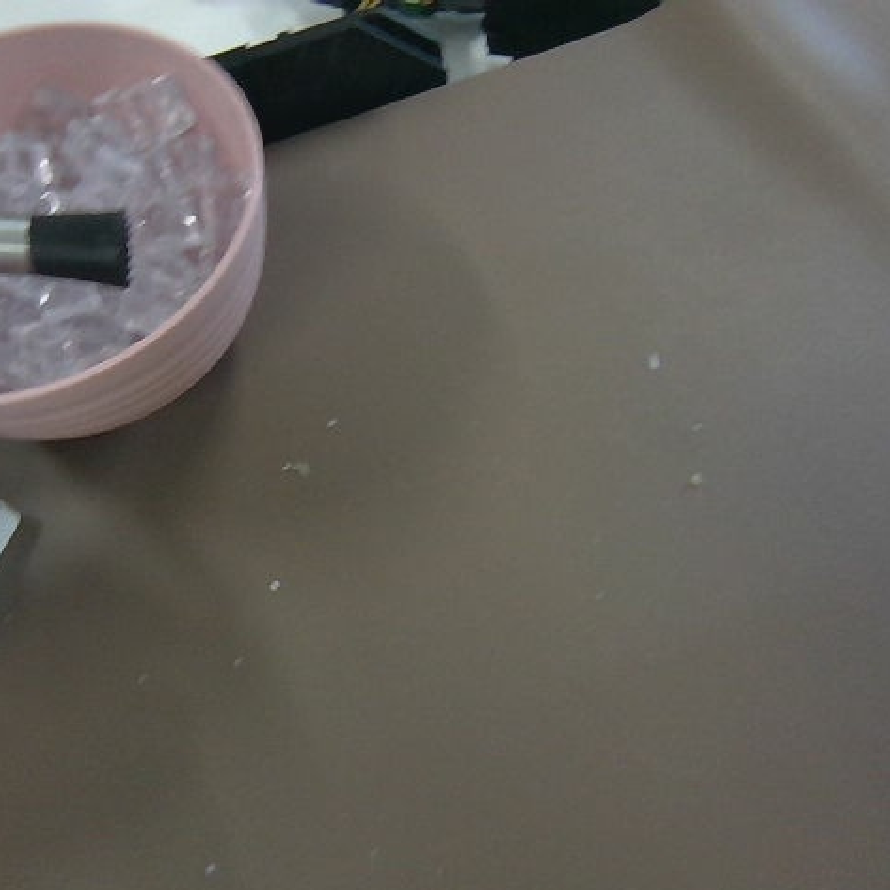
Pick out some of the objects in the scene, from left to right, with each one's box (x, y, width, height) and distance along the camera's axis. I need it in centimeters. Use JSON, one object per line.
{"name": "clear ice cube", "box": [17, 87, 73, 56], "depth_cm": 39.2}
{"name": "clear ice cube", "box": [19, 312, 113, 68], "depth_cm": 35.9}
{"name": "black plastic part", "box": [30, 211, 100, 75], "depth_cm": 33.1}
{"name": "clear ice cube", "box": [32, 278, 71, 42], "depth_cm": 36.6}
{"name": "clear ice cube", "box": [56, 117, 83, 69], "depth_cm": 38.5}
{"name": "clear ice cube", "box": [94, 75, 102, 74], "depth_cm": 38.4}
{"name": "black plastic part", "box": [213, 13, 233, 130], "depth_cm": 45.3}

